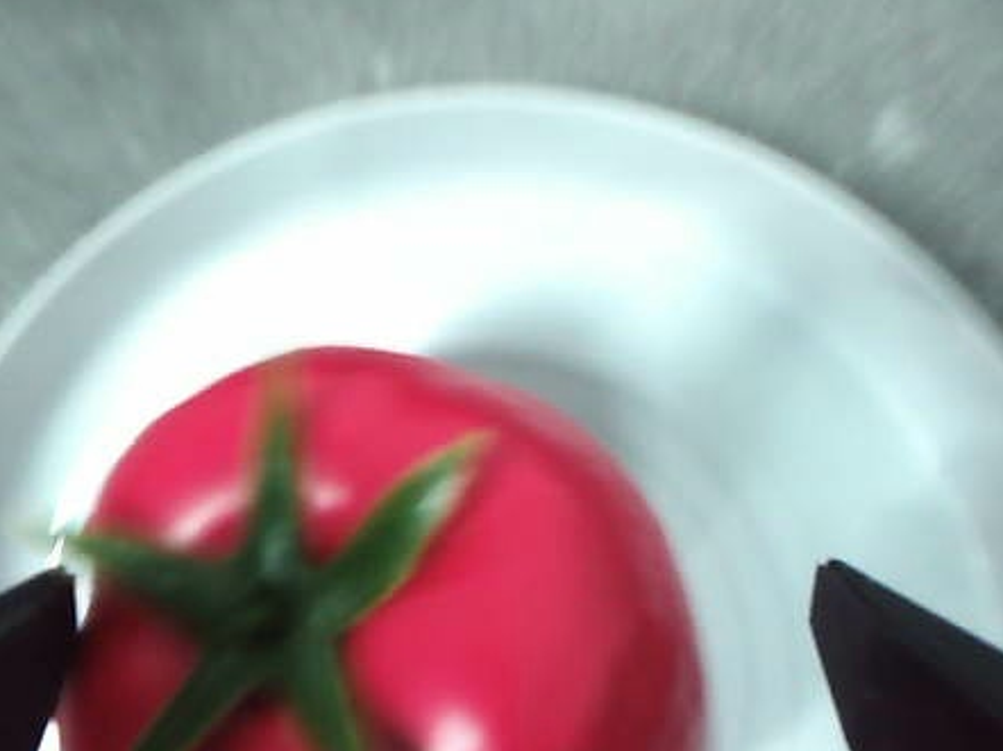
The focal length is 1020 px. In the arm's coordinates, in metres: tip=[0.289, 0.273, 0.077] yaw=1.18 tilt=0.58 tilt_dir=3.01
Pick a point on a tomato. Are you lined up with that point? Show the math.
Tomato: at (386, 629)
Spot straight below the gripper: (455, 596)
Gap right in the image ≈ -0.003 m
Gap up in the image ≈ -0.002 m
Image right, in the arm's axes = (cos(yaw), sin(yaw)) = (cos(1.18), sin(1.18)) = (0.381, 0.925)
Image up, in the arm's axes = (-sin(yaw), cos(yaw)) = (-0.925, 0.381)
Move = gap right * image right + gap up * image up = -0.003 * (0.381, 0.925) + (-0.002) * (-0.925, 0.381) = (0.001, -0.004) m
New position = tip + move = (0.289, 0.273) + (0.001, -0.004) = (0.290, 0.269) m
Length of the move = sqrt(0.001^2 + (-0.004)^2) = 0.004 m
Lined up (within 0.02 m)? 0.004 < 0.02, so yes
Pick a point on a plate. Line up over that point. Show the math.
Plate: at (838, 332)
Spot straight below the gripper: (455, 596)
Gap right in the image ≈ 0.055 m
Gap up in the image ≈ 0.040 m
Image right, in the arm's axes = (cos(yaw), sin(yaw)) = (cos(1.18), sin(1.18)) = (0.381, 0.925)
Image up, in the arm's axes = (-sin(yaw), cos(yaw)) = (-0.925, 0.381)
Move = gap right * image right + gap up * image up = 0.055 * (0.381, 0.925) + 0.040 * (-0.925, 0.381) = (-0.016, 0.066) m
New position = tip + move = (0.289, 0.273) + (-0.016, 0.066) = (0.273, 0.339) m
Length of the move = sqrt((-0.016)^2 + 0.066^2) = 0.068 m
Lined up to begin with (within 0.02 m)? 0.068 >= 0.02, so no
